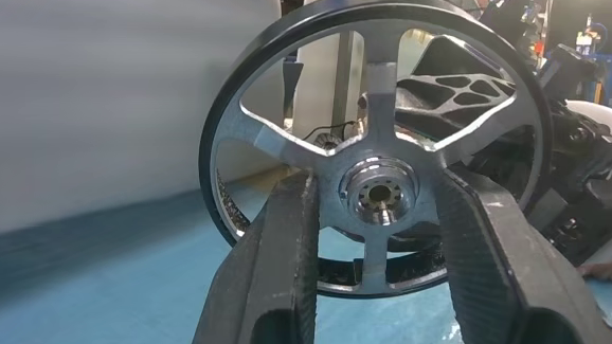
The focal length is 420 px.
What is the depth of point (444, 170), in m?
0.094
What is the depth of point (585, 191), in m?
0.138
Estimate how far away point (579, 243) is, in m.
0.144
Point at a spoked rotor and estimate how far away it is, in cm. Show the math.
Position in the image: (378, 178)
Edges: (331, 227), (452, 6)
Size in the image = sqrt((452 - 331)^2 + (227 - 6)^2) = 252 px
Physical size ≈ 5.9 cm
Distance = focal length * physical size / size in the image = 420 * 5.9 / 252 = 9.8 cm
